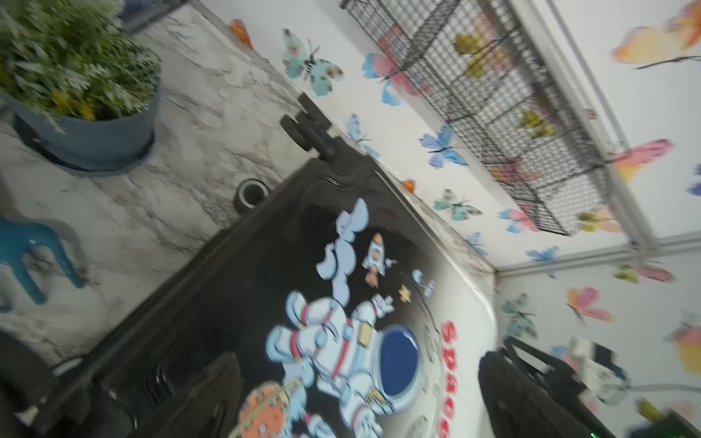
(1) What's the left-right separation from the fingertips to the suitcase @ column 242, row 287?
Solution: 90 mm left
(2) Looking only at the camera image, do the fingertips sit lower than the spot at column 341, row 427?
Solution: no
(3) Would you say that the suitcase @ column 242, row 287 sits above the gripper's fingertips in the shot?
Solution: yes
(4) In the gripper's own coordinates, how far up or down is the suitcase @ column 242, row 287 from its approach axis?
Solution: 46 mm down
